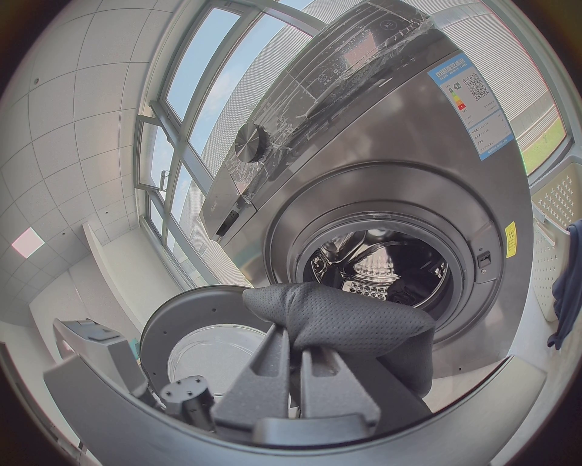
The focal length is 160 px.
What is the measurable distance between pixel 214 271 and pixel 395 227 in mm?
2720

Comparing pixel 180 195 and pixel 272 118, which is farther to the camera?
pixel 180 195

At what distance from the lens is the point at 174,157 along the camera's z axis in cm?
152.6

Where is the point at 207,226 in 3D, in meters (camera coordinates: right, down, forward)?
(-0.221, -0.017, 0.386)

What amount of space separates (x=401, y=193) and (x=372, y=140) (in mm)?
71

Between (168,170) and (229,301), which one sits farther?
(168,170)

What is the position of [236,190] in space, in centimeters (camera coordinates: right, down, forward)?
(-9.7, -7.5, 27.0)

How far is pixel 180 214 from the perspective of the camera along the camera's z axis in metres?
2.16

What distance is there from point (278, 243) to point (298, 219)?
0.242 feet

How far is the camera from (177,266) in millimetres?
3191

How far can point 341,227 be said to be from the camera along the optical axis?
0.725ft

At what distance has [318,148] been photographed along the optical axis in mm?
180

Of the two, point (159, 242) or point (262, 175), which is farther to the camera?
point (159, 242)

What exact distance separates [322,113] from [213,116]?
151.5cm

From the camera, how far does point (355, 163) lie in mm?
171

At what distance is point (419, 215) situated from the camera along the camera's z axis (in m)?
0.16

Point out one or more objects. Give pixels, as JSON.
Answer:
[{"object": "basket wall", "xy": [546, 255]}, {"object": "dark blue garment", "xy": [567, 286]}]

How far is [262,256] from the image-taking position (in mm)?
341
